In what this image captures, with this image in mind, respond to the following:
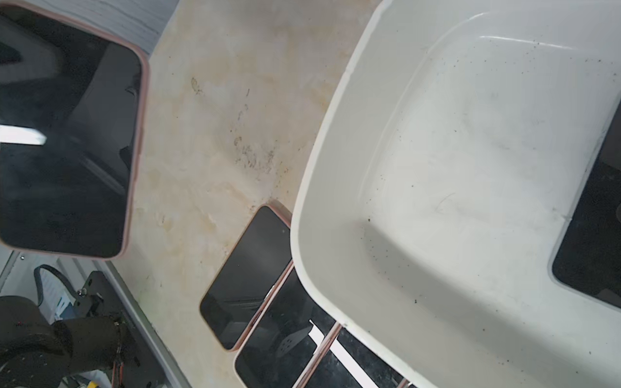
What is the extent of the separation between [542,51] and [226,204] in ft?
1.161

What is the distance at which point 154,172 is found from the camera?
497 millimetres

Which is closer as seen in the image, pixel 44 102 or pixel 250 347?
pixel 44 102

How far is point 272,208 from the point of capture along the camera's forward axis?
1.210ft

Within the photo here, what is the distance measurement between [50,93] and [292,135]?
208mm

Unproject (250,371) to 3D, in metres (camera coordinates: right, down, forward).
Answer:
(-0.062, 0.176, 0.346)

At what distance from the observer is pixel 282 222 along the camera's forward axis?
0.357m

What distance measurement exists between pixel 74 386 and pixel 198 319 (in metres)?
0.221

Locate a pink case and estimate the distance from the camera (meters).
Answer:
(61,135), 0.224 meters

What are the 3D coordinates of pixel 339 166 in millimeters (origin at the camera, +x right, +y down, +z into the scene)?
(26, -20, 270)

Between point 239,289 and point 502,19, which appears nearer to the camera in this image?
point 502,19

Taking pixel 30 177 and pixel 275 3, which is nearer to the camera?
pixel 30 177

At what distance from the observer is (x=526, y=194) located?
0.238m

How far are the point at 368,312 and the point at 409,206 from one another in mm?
101

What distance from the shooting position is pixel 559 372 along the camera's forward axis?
20.4 centimetres

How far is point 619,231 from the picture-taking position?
0.197 m

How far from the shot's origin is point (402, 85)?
0.926ft

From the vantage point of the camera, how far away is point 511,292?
0.760 feet
